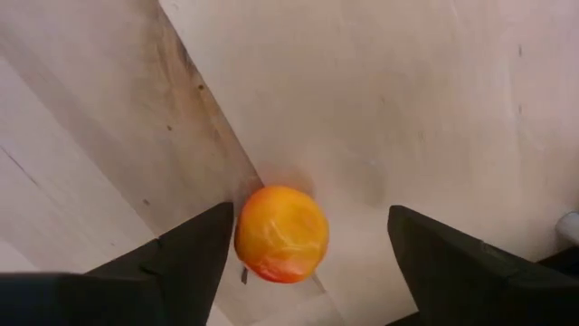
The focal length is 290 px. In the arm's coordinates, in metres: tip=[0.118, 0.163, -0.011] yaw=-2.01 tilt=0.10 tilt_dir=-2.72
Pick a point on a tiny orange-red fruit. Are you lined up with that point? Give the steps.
Tiny orange-red fruit: at (282, 225)
Spot straight below the gripper: (315, 215)
Gap right in the picture: about -0.013 m
Gap up in the picture: about 0.007 m (measured in the arm's xy plane; from this camera angle, the point appears below the landing spot)
Picture right, in the arm's axes = (cos(yaw), sin(yaw)) = (cos(-2.01), sin(-2.01)) = (-0.425, -0.905)
Picture up, in the arm's axes = (-sin(yaw), cos(yaw)) = (0.905, -0.425)
Move = gap right * picture right + gap up * picture up = -0.013 * (-0.425, -0.905) + 0.007 * (0.905, -0.425) = (0.012, 0.009) m
Goal = tip + move = (0.118, 0.163) + (0.012, 0.009) = (0.130, 0.172) m
Length of the move = sqrt(0.012^2 + 0.009^2) = 0.015 m
Lined up (within 0.02 m)? 0.015 < 0.02, so yes
